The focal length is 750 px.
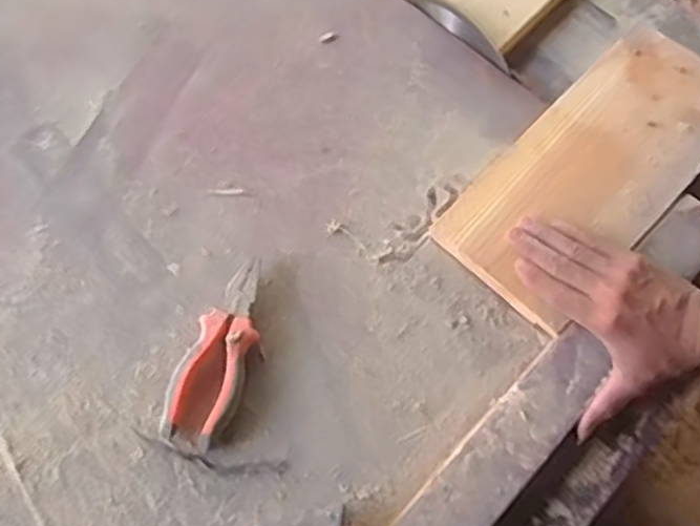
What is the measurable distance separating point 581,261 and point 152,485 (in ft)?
1.295

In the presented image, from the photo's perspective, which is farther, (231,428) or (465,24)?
(465,24)

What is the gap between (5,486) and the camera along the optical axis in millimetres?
621

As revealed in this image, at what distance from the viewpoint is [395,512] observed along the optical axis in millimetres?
615

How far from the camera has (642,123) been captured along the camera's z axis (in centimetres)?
71.1

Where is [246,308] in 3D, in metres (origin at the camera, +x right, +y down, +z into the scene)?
(-0.089, 0.037, 0.652)

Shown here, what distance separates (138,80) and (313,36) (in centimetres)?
18.7

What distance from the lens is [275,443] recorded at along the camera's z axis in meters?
0.629

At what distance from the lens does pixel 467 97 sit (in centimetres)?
75.0

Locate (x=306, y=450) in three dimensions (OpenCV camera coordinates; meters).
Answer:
(-0.035, 0.150, 0.627)

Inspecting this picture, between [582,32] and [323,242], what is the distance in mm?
368

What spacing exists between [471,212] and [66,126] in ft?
1.330

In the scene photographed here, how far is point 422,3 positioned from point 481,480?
0.486m

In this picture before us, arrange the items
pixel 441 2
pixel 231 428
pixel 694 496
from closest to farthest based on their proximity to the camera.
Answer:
pixel 231 428
pixel 441 2
pixel 694 496

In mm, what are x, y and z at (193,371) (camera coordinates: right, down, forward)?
(-131, 89, 643)

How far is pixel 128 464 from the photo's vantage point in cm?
62.6

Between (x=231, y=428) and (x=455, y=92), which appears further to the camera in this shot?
(x=455, y=92)

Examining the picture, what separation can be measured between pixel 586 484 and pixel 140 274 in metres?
0.417

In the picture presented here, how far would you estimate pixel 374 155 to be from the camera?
72.4cm

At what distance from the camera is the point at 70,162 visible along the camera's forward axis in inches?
28.35

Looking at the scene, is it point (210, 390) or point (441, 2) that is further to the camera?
point (441, 2)

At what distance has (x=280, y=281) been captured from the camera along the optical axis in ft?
2.210

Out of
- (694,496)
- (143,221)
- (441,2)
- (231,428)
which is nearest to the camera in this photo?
(231,428)
